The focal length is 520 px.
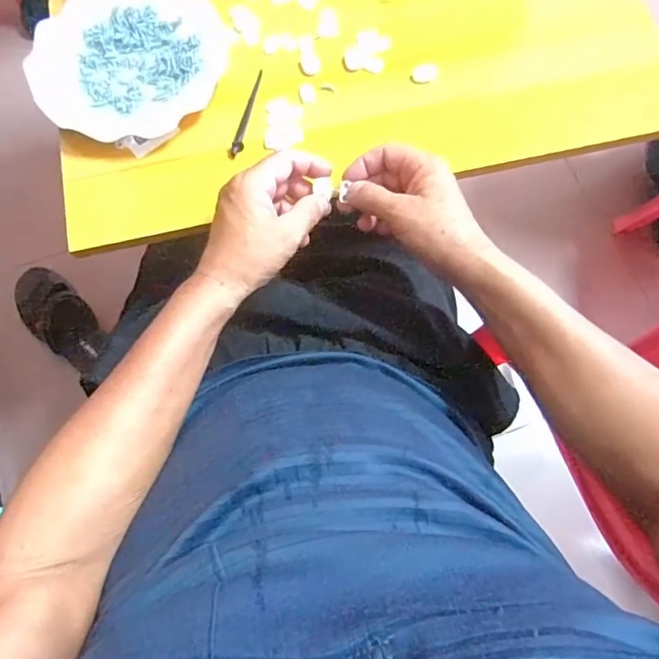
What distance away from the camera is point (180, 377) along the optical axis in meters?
0.378

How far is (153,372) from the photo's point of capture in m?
0.363

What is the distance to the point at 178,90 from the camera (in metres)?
0.496

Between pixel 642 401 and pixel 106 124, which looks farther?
pixel 106 124

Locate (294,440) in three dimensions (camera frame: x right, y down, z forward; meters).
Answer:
(-0.021, 0.067, 0.313)

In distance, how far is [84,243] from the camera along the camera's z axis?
1.499 feet

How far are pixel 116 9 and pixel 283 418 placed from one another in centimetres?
45.9

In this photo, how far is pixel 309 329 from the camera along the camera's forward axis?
0.479 meters

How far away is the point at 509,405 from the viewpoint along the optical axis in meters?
0.504

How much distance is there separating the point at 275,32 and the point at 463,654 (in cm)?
54.4

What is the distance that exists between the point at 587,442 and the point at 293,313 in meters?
0.258

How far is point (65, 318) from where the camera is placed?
0.878 metres

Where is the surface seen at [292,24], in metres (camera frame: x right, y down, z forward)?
(-0.037, -0.308, 0.529)

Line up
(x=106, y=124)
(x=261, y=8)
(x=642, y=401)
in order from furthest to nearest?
(x=261, y=8) → (x=106, y=124) → (x=642, y=401)

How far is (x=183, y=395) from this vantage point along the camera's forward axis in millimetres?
384

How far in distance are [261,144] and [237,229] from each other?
0.454ft

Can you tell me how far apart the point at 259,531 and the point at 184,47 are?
1.509 feet

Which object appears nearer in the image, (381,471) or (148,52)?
(381,471)

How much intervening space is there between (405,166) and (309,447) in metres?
0.244

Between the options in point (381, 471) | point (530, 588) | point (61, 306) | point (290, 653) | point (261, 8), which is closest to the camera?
point (290, 653)

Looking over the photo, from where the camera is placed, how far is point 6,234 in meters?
0.996

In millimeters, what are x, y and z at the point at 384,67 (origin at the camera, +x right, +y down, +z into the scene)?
(54, -255, 511)

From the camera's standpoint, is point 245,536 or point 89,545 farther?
point 89,545
